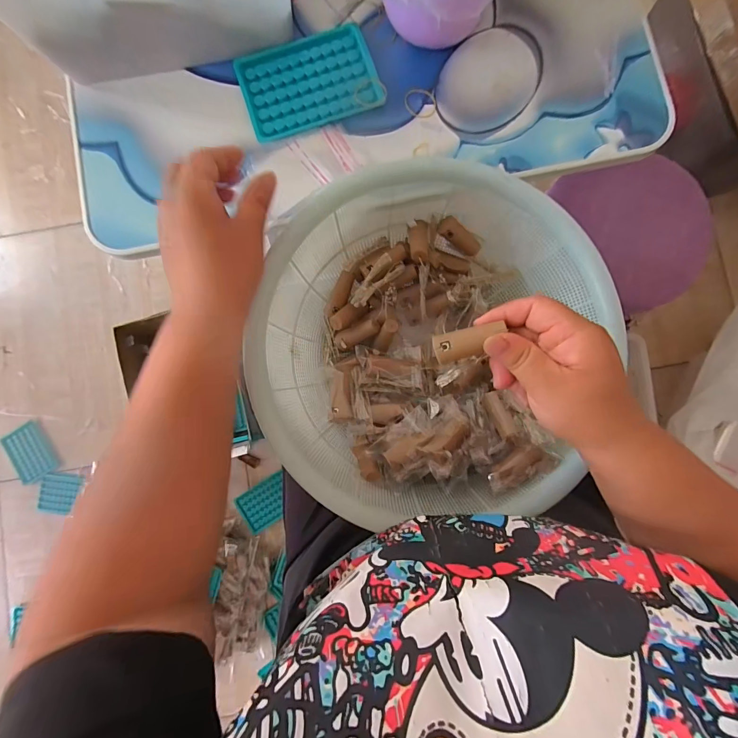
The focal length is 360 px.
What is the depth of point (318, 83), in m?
0.366
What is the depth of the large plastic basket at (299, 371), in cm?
35.7
